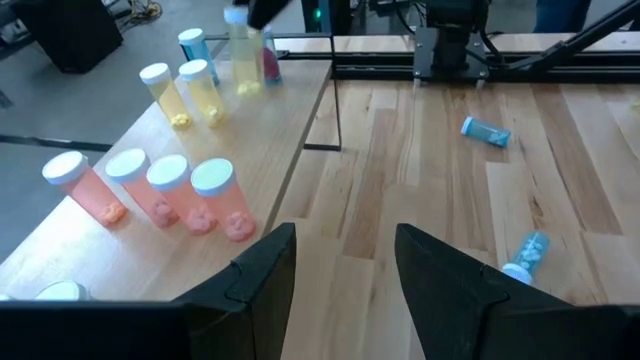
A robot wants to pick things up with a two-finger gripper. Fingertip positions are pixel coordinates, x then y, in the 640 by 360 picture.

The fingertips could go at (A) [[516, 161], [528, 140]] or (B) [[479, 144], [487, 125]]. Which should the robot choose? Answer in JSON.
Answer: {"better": "B", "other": "misses"}

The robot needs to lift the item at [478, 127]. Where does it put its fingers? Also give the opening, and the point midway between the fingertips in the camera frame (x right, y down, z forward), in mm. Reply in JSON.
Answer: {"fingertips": [[457, 126], [515, 143]], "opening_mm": 83, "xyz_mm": [240, -71, 475]}

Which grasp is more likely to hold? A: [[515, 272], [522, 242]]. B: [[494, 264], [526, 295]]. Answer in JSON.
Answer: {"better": "B", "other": "too_narrow"}

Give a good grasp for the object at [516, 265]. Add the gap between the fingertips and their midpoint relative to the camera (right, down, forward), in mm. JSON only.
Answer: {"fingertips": [[505, 247], [550, 272]], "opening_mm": 46, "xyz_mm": [217, 82, 340]}

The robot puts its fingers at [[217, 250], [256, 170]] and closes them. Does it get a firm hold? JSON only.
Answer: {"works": true}

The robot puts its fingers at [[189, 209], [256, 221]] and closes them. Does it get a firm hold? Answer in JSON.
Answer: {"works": false, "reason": "blocked"}

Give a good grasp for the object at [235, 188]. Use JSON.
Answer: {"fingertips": [[212, 236], [241, 178]]}

